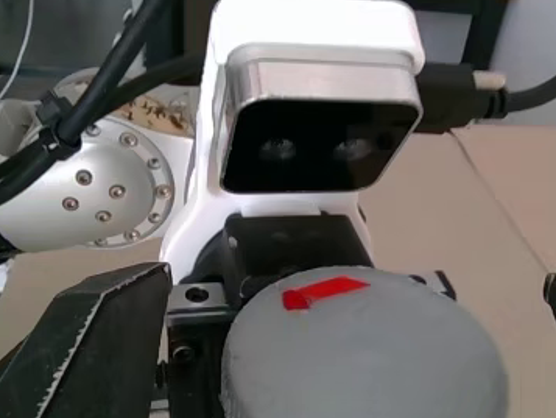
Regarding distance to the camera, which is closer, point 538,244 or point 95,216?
point 95,216

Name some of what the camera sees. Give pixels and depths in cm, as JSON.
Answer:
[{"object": "lid", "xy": [362, 390], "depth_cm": 9.1}]

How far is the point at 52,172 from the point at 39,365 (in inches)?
6.58

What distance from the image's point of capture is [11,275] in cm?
42.6

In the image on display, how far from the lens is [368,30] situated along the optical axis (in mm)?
128

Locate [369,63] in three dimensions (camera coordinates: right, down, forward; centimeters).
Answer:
(1.9, -3.0, 12.9)

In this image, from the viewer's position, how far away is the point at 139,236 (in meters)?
0.248

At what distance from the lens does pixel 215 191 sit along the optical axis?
0.529ft

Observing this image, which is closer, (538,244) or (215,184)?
(215,184)

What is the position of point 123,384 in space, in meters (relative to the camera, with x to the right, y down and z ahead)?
(-0.020, 0.022, 0.079)

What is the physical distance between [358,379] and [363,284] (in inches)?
1.01

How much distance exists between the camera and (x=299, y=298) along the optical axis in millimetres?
112

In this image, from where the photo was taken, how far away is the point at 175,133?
0.233m

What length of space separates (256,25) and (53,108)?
70 millimetres

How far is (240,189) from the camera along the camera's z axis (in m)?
0.153

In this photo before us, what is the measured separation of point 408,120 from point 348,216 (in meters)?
0.044

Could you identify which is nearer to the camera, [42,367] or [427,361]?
[42,367]

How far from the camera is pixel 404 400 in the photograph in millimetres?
90
